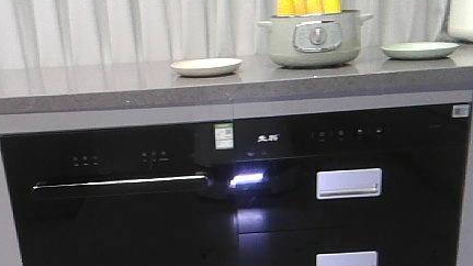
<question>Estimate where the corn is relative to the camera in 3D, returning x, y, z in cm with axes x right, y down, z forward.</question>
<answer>[35.6, -53.9, 152.6]</answer>
